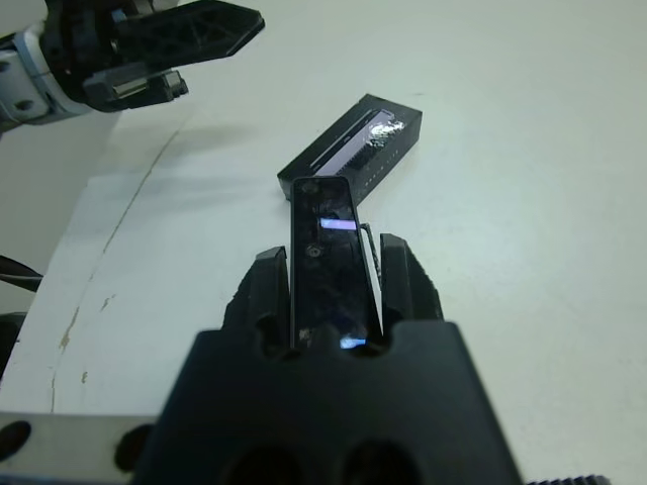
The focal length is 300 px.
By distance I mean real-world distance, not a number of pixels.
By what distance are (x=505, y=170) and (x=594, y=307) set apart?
0.11 m

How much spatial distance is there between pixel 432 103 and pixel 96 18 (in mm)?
247

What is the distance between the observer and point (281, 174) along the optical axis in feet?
0.69

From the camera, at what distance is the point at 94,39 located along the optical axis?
0.558ft

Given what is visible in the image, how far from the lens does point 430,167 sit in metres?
0.23

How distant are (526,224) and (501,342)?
8.2 centimetres

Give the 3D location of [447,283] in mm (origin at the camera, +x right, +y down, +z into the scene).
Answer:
(68, 15, 180)

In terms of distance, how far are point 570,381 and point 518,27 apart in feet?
1.19

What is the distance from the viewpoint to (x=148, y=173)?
26.9cm

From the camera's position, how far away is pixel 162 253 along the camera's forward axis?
22.0cm

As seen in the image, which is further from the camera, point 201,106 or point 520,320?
point 201,106

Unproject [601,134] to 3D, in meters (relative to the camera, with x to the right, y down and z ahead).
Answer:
(0.204, -0.095, 0.224)

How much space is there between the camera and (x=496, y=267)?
18.2 centimetres

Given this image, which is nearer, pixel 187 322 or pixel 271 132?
pixel 187 322

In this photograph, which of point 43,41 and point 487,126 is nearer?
point 43,41

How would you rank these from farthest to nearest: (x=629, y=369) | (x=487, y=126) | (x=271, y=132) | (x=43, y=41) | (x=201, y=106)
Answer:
(x=201, y=106), (x=271, y=132), (x=487, y=126), (x=43, y=41), (x=629, y=369)

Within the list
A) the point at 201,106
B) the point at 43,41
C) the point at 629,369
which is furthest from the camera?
the point at 201,106

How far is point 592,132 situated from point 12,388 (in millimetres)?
442

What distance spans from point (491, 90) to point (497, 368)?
0.24m

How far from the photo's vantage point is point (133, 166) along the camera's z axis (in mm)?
276

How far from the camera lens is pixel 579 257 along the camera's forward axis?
0.18 m

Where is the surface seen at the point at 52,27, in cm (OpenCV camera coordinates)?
(-16.7, -13.7, 16.6)

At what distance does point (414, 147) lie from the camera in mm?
242
